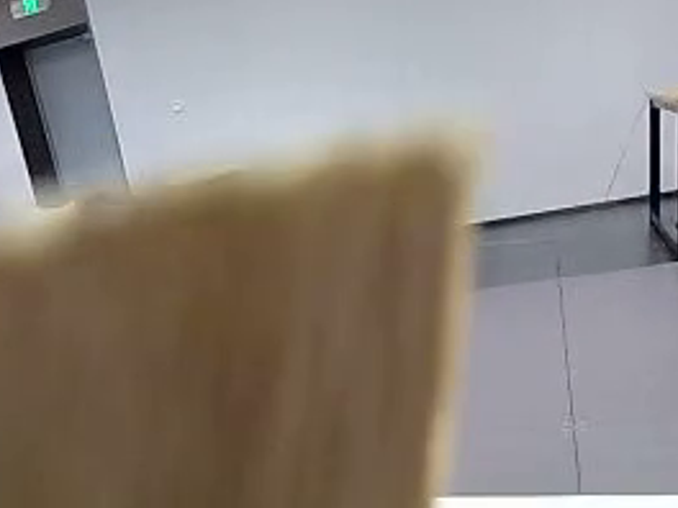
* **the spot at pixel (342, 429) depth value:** 51 mm.
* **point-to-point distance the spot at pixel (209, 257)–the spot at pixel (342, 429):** 14 mm.
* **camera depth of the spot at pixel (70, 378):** 47 mm.
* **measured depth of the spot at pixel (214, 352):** 49 mm.
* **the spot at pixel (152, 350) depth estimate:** 48 mm.
